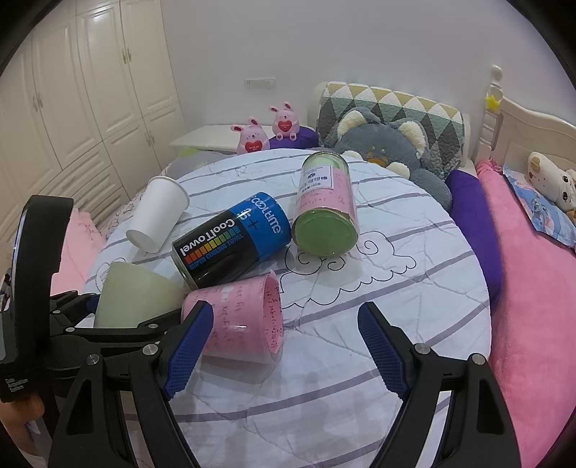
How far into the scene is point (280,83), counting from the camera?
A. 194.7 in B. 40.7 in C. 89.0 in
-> B
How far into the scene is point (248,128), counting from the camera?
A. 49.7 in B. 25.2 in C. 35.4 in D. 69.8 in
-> B
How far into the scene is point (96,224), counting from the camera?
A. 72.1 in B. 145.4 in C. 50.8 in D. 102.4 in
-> C
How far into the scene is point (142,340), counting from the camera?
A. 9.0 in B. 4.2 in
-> B
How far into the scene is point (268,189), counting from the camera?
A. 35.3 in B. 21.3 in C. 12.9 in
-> C
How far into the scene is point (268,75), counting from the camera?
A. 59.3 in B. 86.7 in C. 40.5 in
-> C
